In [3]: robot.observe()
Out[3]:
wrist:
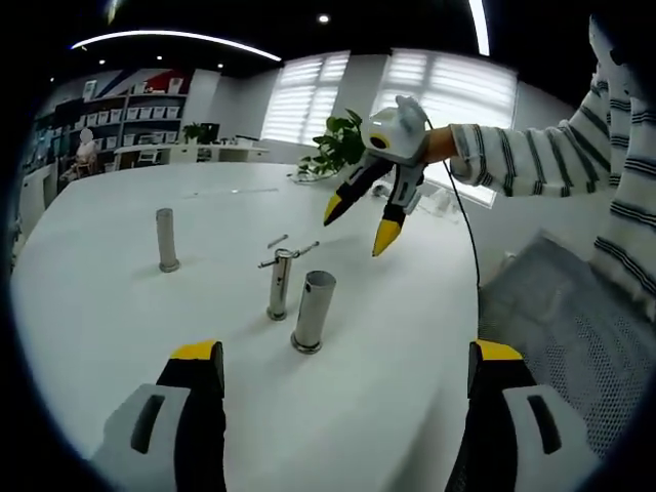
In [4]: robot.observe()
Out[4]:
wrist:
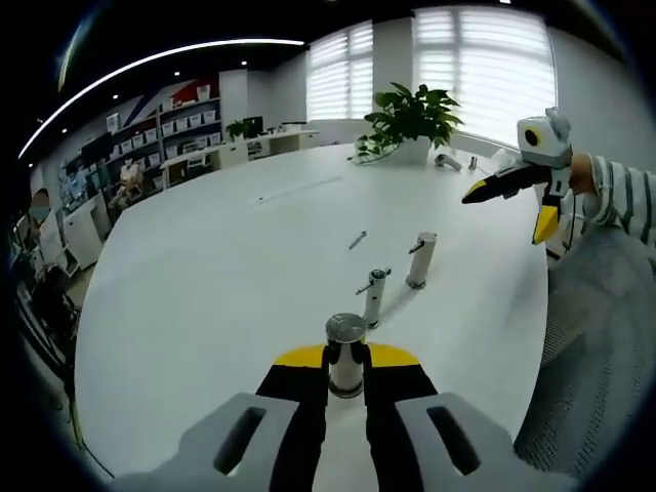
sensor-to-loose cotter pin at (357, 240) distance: 327 mm
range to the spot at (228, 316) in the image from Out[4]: 204 mm
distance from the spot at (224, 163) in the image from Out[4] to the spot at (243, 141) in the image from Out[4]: 522 mm
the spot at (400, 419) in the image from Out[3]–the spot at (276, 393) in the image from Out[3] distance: 88 mm
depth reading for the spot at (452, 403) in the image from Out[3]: 129 mm
